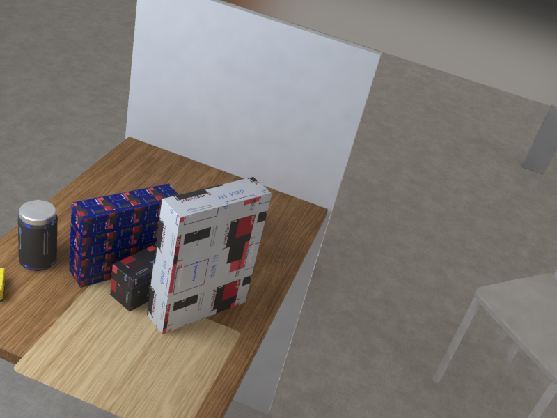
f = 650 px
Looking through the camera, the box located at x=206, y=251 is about 1.19m away.
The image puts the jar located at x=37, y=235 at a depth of 1.26m.
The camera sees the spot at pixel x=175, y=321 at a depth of 1.26m.
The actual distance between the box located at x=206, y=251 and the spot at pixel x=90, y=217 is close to 0.23m.
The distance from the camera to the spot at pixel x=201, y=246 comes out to 1.18m.
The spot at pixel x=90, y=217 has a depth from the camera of 1.22m.
